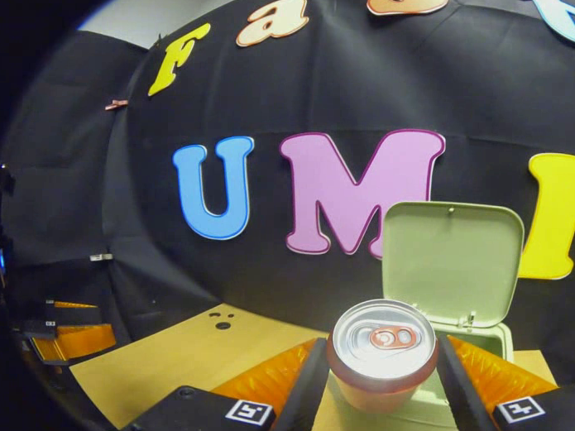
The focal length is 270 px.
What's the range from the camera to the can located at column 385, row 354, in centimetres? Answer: 9.6 centimetres
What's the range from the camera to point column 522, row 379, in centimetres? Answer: 5.1 centimetres
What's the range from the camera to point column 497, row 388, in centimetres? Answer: 5.3 centimetres
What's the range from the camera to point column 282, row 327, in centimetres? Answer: 80.4 centimetres
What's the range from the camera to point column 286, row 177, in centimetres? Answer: 60.8 centimetres
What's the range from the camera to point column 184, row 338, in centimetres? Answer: 73.1 centimetres
